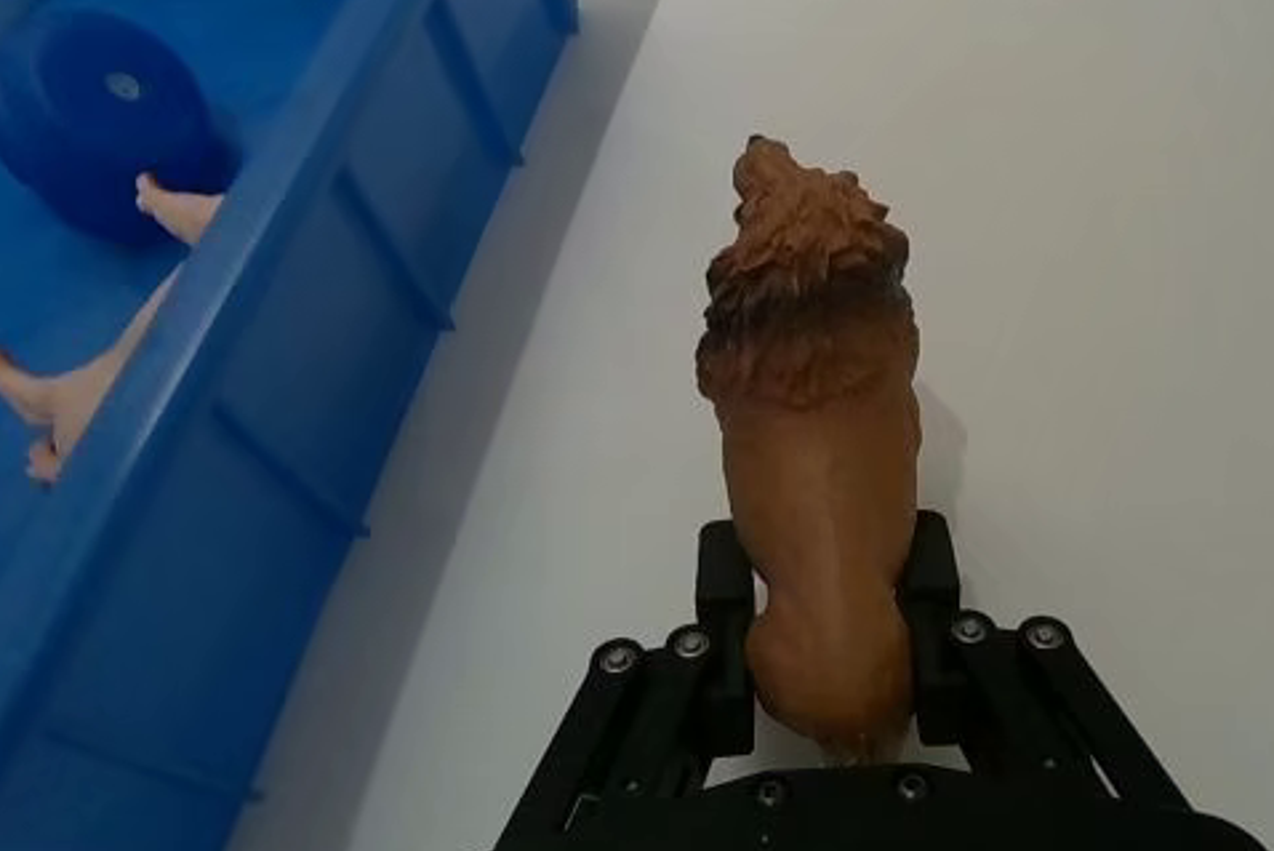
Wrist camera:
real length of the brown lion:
0.09 m
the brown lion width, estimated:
0.03 m
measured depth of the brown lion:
0.16 m
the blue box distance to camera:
0.18 m
